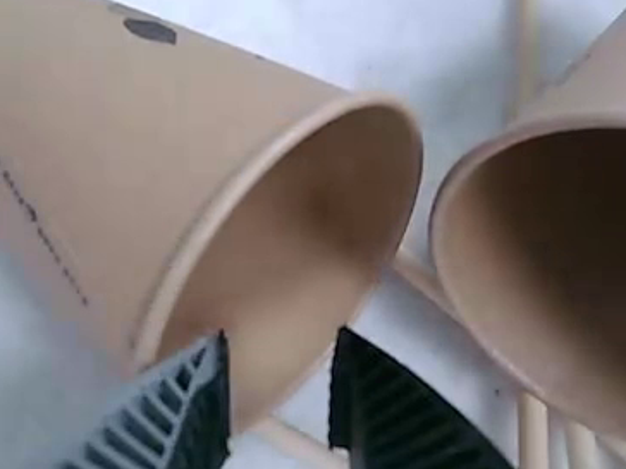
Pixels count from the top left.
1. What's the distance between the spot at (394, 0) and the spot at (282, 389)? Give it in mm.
Best guess: 102 mm.
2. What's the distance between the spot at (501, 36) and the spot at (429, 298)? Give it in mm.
Best guess: 69 mm.
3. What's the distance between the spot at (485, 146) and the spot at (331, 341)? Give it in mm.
Best guess: 61 mm.
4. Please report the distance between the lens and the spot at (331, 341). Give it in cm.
Approximately 15.4 cm.
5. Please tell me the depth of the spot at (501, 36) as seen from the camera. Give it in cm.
It's 19.0 cm away.
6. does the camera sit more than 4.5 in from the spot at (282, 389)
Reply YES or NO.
YES
